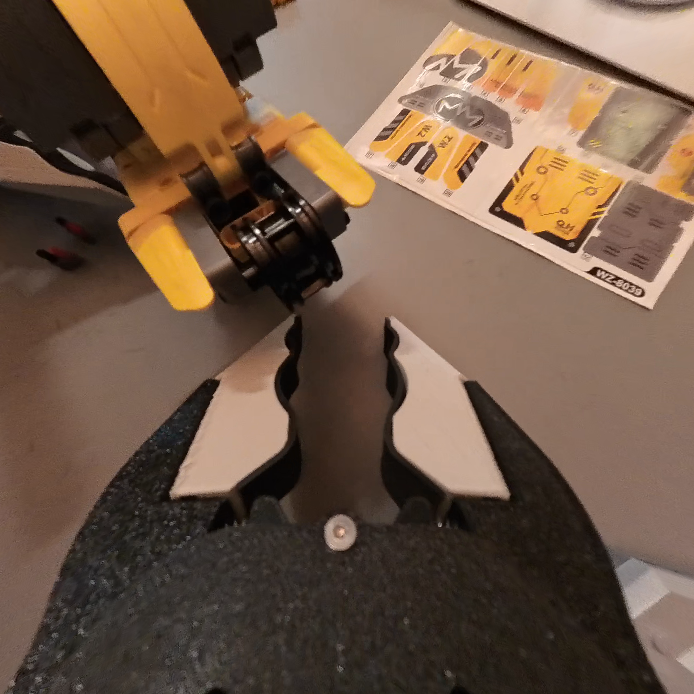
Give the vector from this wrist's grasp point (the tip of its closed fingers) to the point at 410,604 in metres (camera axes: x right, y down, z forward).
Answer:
(0.010, 0.053, -0.109)

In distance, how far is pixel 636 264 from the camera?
148 millimetres

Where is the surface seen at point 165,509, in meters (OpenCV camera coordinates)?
(-0.037, 0.033, 0.059)

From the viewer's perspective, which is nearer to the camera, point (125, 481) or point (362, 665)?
point (362, 665)

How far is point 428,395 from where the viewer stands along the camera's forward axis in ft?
0.287

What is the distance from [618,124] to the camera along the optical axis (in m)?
0.169

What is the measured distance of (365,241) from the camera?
17.1 cm

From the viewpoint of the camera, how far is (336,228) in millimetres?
88

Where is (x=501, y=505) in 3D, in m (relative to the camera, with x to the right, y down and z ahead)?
(0.032, 0.033, 0.060)

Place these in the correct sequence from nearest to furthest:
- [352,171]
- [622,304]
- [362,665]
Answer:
[362,665]
[352,171]
[622,304]

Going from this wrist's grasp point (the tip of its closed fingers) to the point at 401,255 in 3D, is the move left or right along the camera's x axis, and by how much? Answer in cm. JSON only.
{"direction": "right", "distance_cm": 3.1}

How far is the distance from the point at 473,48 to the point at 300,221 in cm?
22.2

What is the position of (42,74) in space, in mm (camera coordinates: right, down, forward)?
(-67, -60, 64)

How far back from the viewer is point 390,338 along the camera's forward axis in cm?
12.6

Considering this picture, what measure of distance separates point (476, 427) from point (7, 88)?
0.134m

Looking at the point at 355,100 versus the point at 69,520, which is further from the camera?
the point at 355,100

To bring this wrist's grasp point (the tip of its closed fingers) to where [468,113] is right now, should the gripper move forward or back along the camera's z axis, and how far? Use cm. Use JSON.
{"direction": "forward", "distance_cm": 3.2}

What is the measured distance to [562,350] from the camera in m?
0.143

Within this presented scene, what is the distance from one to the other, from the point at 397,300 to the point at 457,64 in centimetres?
17.4

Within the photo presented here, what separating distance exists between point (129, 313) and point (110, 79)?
14.4cm

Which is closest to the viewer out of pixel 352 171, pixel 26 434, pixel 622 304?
pixel 352 171

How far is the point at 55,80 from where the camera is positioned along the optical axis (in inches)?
2.57

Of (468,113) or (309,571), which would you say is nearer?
(309,571)

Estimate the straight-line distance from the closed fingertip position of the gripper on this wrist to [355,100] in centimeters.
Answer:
16.1

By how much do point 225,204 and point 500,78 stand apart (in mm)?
214

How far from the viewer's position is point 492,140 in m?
0.177

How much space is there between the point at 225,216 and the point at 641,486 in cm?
19.4
